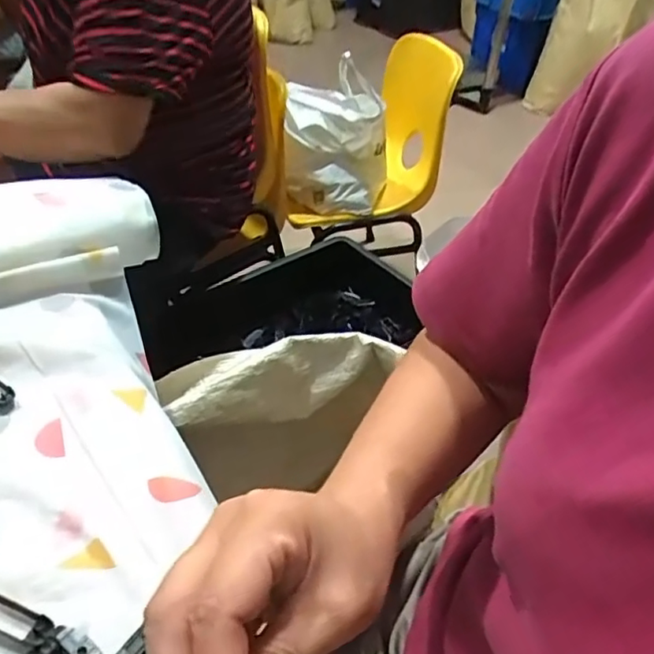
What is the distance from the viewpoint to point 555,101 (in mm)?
2156

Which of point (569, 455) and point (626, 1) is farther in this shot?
point (626, 1)

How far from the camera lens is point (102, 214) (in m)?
0.591

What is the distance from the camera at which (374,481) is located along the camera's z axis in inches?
10.87

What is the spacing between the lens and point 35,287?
1.815 ft

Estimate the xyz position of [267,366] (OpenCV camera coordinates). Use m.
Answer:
(-0.064, 0.042, 0.633)

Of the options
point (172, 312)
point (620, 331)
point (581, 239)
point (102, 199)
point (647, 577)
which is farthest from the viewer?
point (172, 312)

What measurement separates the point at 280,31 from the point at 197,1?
6.086 ft

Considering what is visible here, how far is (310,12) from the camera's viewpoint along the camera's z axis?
2.550m

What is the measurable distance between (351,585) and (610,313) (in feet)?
0.475

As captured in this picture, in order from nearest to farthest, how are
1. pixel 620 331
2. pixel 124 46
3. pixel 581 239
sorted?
pixel 620 331 < pixel 581 239 < pixel 124 46

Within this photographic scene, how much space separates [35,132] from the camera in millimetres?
687

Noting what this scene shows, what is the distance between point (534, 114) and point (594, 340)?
234.3 cm

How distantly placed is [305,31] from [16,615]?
2686mm

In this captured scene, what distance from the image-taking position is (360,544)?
0.753 ft

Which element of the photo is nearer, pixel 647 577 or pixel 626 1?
pixel 647 577

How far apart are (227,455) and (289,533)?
0.613 meters

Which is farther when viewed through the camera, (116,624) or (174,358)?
(174,358)

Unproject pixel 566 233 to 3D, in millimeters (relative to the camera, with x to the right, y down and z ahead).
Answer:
(107, -42, 263)

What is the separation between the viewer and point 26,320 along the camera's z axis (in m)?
0.529

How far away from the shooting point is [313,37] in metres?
2.652

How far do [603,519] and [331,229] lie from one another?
101.5 cm

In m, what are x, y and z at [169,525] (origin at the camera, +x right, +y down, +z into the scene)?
(-0.106, 0.134, 0.398)
